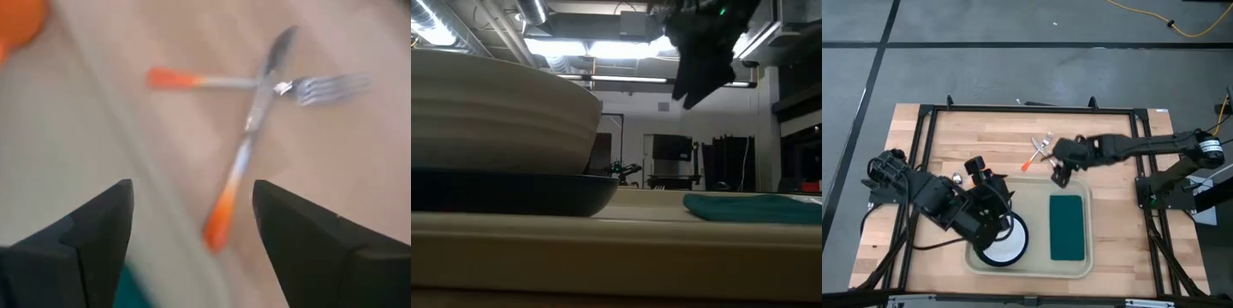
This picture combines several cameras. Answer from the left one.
**Question:** How far is the fingertip position from the knife near (236,183)? Answer in cm. Return JSON.
**Answer:** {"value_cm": 16.1}

**Question:** How far is the fingertip position from the orange cup near (5,21)? Answer in cm. Return JSON.
**Answer:** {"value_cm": 24.8}

**Question:** How far is the fingertip position from the fork near (321,85)? Answer in cm. Return JSON.
**Answer:** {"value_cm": 23.3}

